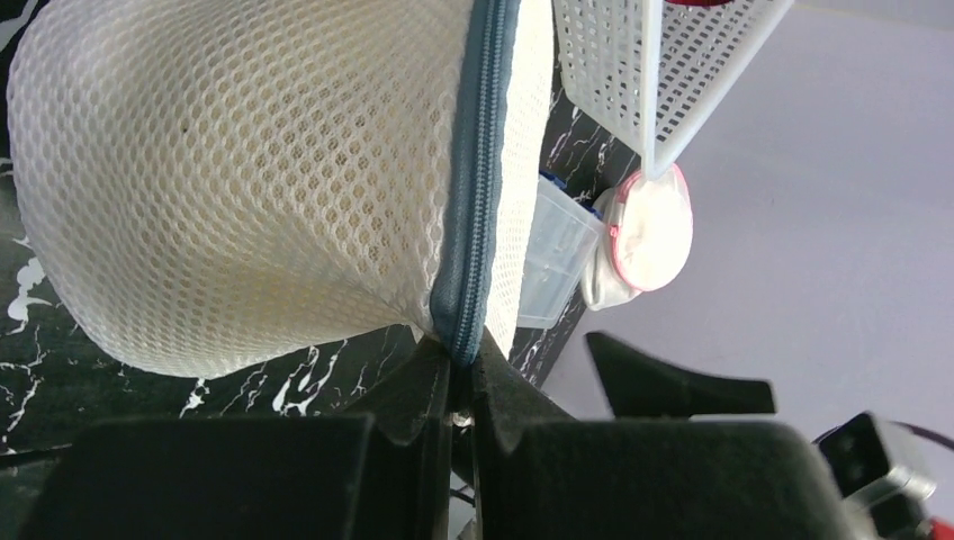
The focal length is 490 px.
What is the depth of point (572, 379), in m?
0.823
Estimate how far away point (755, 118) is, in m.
0.759
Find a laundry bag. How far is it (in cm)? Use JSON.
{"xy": [276, 151], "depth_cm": 11.9}
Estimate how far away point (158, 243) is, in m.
0.133
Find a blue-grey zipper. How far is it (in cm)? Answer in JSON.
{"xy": [461, 284], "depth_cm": 10.5}
